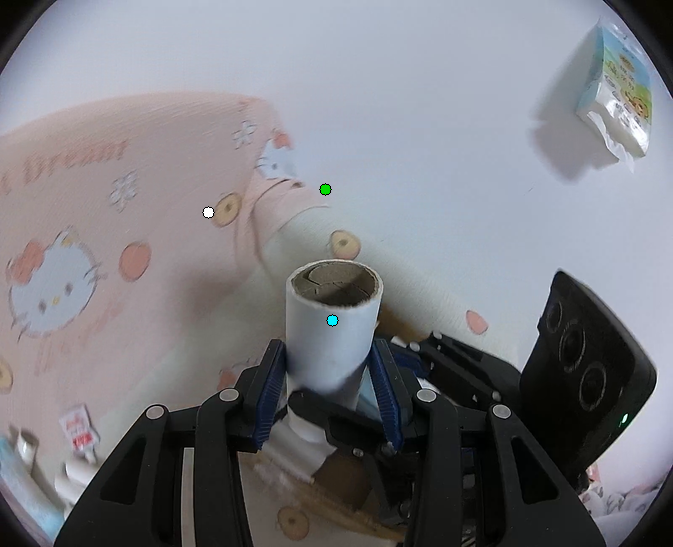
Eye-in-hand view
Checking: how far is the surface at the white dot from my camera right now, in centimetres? I'd estimate 44.1 centimetres.
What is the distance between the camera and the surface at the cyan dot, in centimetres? Depth: 9.7 centimetres.
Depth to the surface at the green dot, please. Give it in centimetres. It's 51.1 centimetres away.
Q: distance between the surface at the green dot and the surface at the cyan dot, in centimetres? Close to 46.1 centimetres.
